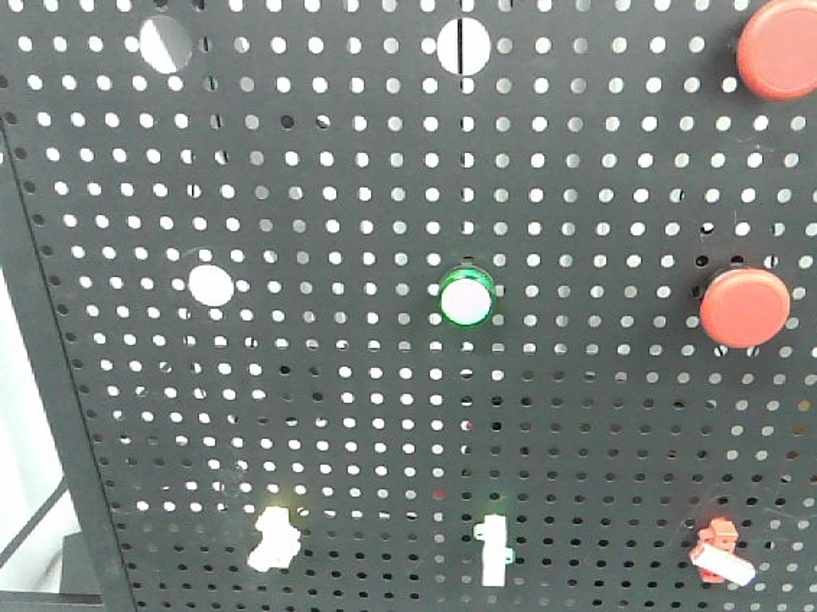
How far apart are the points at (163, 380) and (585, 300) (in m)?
0.226
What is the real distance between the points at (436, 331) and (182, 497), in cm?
18.9
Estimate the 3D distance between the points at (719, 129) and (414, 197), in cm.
13.8
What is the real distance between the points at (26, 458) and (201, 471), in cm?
110.1
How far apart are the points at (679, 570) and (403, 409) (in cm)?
19.4
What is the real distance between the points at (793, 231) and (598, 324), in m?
0.098
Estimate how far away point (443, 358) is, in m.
0.364
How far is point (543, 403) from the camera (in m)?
0.371
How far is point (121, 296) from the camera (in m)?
0.361
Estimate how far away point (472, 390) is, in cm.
37.1
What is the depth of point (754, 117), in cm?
30.6
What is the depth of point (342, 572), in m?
0.434
